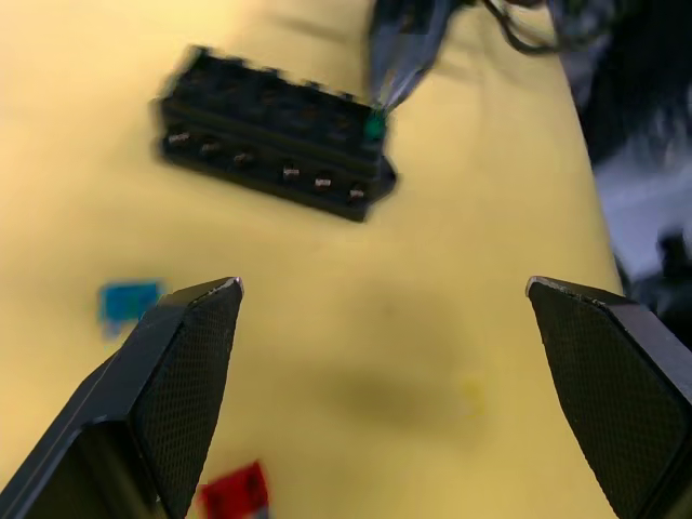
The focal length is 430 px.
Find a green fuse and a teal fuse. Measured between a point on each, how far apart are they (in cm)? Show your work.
Green fuse: pixel (375, 124), depth: about 17.5 cm
Teal fuse: pixel (128, 300), depth: about 14.5 cm
Offset across the image: about 11.0 cm
Depth offset = 17.5 - 14.5 = 3.0 cm
Total distance = sqrt(offset across the image^2 + depth offset^2) = sqrt(11.0^2 + 3.0^2) = 11.4 cm
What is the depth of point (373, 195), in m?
0.18
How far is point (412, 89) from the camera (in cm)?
17.9
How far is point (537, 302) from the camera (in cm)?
10.3
